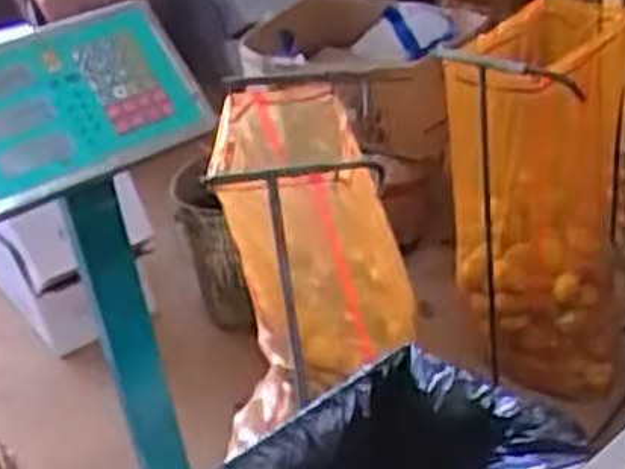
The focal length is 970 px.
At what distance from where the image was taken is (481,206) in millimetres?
1703

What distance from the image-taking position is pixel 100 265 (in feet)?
3.218

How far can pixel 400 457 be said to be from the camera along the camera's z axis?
0.934 meters

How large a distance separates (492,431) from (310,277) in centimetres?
53.3

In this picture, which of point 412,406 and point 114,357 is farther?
point 114,357

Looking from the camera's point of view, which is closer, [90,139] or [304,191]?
[90,139]

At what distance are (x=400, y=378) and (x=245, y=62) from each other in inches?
65.81

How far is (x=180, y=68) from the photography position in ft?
3.141

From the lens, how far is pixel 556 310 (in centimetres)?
165.9

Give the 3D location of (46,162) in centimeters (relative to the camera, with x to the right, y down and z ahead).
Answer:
(-22.4, -6.0, 82.5)

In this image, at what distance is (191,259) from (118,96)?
1176 mm

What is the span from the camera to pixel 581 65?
4.829 ft

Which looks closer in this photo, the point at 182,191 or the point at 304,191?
the point at 304,191

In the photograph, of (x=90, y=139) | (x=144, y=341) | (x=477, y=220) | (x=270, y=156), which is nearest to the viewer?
(x=90, y=139)

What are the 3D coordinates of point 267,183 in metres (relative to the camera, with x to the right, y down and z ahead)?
(-0.058, -0.065, 1.240)

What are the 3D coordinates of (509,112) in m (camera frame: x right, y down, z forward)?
(0.301, -0.186, 1.465)

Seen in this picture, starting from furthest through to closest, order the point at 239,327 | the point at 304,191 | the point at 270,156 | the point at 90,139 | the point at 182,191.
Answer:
the point at 239,327 > the point at 182,191 > the point at 270,156 > the point at 304,191 > the point at 90,139

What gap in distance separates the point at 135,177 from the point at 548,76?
0.939 meters

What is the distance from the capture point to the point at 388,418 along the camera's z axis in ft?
3.095

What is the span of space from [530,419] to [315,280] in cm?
56.3

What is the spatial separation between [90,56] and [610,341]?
48.36 inches

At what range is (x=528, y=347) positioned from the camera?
173.5cm

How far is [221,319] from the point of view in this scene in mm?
2154
